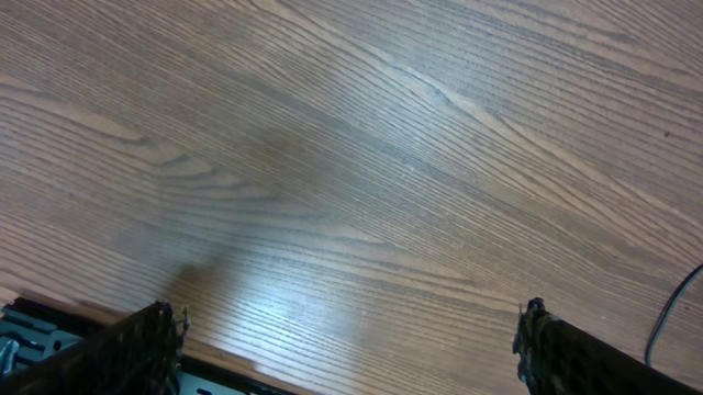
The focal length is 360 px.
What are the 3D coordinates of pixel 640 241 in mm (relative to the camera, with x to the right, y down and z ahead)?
(317, 48, 388)

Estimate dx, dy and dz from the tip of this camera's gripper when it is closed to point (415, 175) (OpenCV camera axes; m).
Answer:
(0.063, -0.057, 0.260)

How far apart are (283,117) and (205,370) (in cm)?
26.8

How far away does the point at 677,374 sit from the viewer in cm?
43.1

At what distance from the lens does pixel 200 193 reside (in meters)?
0.34

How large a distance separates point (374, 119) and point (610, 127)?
24.1 cm

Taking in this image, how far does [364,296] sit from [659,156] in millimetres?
342

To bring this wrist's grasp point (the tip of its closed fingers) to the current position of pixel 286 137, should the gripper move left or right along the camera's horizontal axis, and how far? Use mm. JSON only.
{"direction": "left", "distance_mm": 62}

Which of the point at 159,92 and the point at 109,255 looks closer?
the point at 159,92

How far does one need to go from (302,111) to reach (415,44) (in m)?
0.12

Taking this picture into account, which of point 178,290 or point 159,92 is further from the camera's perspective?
point 178,290

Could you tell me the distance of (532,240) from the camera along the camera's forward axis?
37.9 cm

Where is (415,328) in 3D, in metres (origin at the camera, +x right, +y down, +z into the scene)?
(0.069, 0.145, 0.394)

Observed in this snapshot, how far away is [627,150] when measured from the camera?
1.195 ft

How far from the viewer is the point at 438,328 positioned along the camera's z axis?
396 mm

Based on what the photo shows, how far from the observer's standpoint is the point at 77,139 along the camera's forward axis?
32.6cm

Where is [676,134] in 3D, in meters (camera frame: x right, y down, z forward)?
(0.333, -0.066, 0.364)

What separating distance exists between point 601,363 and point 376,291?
0.32m

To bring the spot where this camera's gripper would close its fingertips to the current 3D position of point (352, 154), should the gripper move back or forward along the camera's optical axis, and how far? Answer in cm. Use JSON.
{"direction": "forward", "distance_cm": 25.1}

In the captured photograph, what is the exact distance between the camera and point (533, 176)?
0.36 m

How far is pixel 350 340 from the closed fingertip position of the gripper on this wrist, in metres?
0.32

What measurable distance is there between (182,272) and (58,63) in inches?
8.63

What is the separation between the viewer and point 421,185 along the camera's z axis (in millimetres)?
358

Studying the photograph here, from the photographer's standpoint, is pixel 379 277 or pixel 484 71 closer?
pixel 484 71

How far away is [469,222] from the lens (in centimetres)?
37.0
